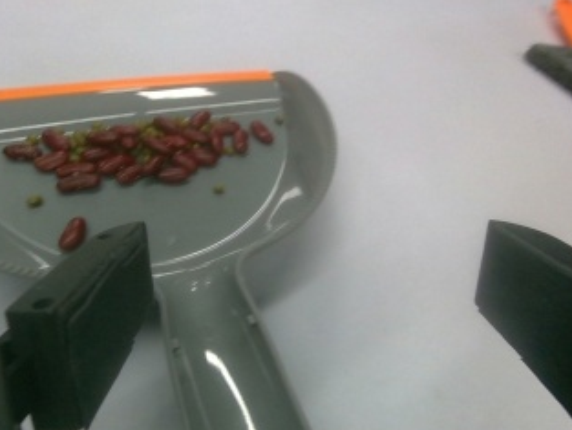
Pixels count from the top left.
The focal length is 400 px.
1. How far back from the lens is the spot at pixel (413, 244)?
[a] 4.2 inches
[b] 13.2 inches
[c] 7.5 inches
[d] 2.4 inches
c
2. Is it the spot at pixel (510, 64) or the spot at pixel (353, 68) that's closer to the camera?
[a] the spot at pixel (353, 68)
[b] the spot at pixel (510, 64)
a
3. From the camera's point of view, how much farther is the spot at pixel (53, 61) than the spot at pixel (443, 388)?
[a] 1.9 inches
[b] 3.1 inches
b
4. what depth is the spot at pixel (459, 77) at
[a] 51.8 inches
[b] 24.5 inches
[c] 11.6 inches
c
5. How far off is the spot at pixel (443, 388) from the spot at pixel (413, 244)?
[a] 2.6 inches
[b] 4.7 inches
a
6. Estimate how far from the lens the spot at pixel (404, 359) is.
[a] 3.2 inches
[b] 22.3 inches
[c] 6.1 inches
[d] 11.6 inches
c
